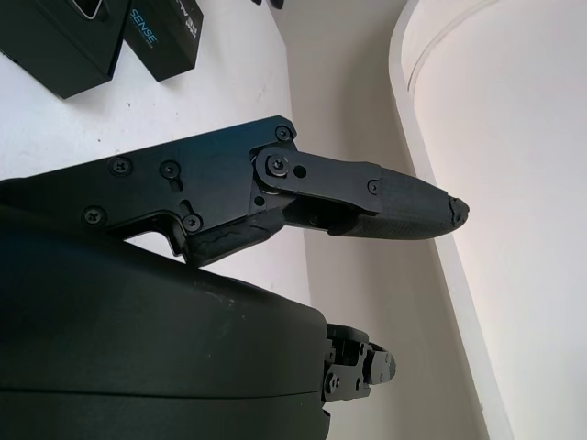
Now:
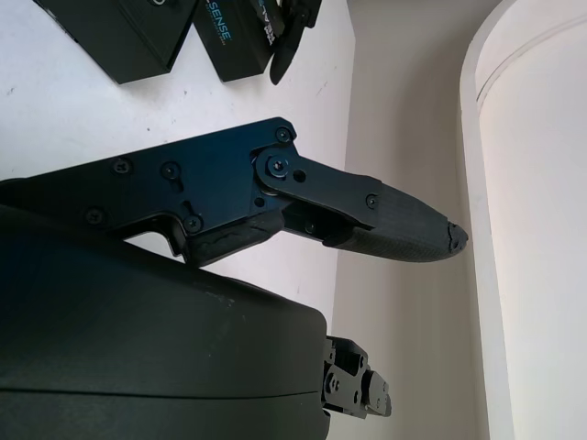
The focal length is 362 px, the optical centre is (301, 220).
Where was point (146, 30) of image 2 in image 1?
[83, 43]
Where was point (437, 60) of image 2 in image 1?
[365, 56]
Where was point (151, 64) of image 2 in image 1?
[94, 75]
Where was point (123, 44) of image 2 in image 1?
[63, 58]
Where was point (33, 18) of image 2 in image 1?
out of view
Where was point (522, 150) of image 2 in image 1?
[454, 125]
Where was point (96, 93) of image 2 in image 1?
[43, 109]
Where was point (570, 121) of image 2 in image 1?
[489, 93]
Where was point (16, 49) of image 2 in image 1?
out of view
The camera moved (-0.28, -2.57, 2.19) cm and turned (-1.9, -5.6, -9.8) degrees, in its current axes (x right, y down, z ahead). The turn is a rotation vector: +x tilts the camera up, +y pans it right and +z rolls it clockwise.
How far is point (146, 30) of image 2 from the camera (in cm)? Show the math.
Same point in image 1: (83, 43)
Lens distortion: small
With the camera's turn undone = (83, 43) rotated by (1.9, 5.6, 9.8) degrees = (158, 6)
Shift in y = 6 - 30 = -24 px
Pixels from centre = 6 - 220 = -214 px
Depth = (focal length × move down - pixels from centre × move ahead) / shift = (362 × (-2.57) - (-214) × 2.19) / (-24) = (-930.34 - (-468.66)) / (-24) = -461.68 / (-24) = 19.2 cm
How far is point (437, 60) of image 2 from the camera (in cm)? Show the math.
Same point in image 1: (365, 56)
Lens distortion: small
With the camera's turn undone = (365, 56) rotated by (1.9, 5.6, 9.8) degrees = (433, 54)
Shift in y = 54 - 60 = -6 px, too small to triangulate
Estimated depth ≈ 87.4 cm
